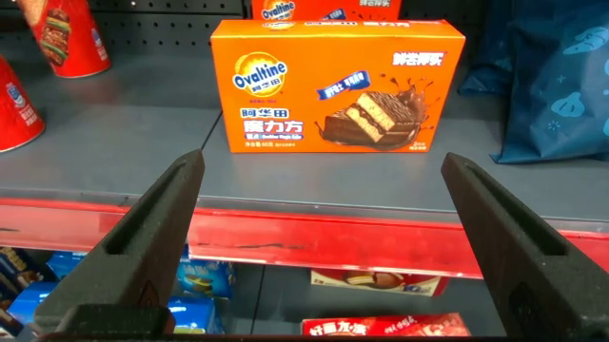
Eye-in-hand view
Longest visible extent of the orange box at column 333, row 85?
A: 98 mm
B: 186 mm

B: 186 mm

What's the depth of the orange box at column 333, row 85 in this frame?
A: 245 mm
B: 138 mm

A: 245 mm

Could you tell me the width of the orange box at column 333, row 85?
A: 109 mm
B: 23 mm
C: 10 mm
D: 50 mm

A: 109 mm

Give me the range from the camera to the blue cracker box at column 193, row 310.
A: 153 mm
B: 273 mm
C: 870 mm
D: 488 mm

D: 488 mm

